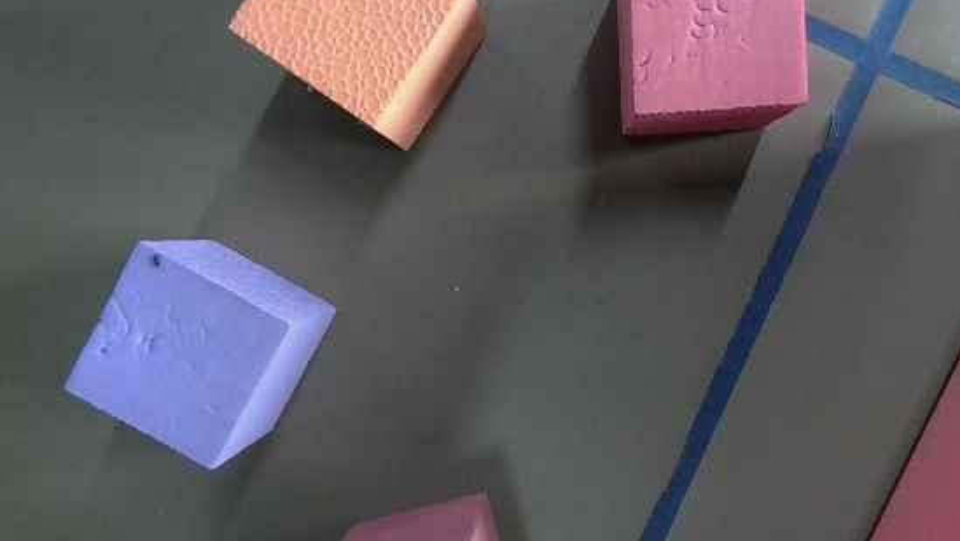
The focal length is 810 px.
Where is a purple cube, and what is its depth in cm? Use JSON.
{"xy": [193, 352], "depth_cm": 28.3}
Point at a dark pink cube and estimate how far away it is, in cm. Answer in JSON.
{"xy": [714, 27], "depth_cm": 27.7}
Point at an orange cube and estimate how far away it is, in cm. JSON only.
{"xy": [359, 13], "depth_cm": 27.5}
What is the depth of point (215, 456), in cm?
28.5
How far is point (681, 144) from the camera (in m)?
0.34
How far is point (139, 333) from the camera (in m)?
0.28
